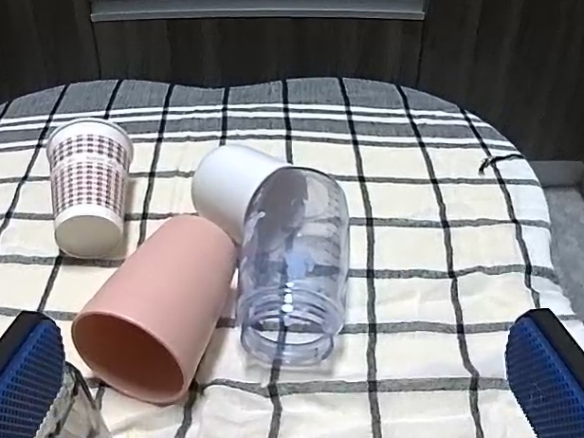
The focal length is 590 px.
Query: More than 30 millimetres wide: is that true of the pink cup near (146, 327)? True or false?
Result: True
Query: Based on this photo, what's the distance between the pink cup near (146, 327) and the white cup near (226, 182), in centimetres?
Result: Roughly 14.3 centimetres
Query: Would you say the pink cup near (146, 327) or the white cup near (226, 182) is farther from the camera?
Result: The white cup
